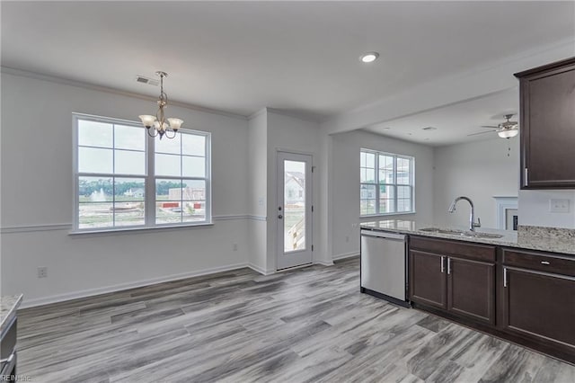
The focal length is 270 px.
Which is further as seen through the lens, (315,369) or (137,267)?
(137,267)

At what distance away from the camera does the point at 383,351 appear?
2.35 m

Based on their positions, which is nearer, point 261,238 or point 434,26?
point 434,26

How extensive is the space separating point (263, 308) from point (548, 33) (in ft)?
12.8

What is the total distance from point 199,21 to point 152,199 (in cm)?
274

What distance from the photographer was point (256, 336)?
102 inches

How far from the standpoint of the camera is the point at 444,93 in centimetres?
336

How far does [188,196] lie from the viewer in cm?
448

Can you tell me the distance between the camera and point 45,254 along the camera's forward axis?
3336 millimetres

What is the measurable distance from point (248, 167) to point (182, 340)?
310cm

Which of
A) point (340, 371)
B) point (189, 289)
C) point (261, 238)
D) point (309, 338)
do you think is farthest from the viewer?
point (261, 238)

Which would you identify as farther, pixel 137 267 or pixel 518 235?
pixel 137 267

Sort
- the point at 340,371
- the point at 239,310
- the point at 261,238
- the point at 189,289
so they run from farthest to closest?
the point at 261,238
the point at 189,289
the point at 239,310
the point at 340,371

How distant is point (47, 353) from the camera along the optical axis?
2.32 meters

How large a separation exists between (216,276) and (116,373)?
2368 mm

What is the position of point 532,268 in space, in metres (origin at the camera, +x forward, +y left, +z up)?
(2.31, -2.08, -0.65)

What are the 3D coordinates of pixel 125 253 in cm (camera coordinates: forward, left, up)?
(386, 230, -87)

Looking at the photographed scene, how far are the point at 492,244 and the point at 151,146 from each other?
4427mm

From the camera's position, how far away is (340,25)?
2307 millimetres

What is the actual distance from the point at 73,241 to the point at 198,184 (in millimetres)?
1817

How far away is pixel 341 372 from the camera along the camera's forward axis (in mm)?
2066

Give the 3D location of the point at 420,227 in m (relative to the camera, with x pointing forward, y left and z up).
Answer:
(3.48, -1.69, -0.45)

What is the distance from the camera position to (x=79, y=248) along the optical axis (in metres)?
3.54
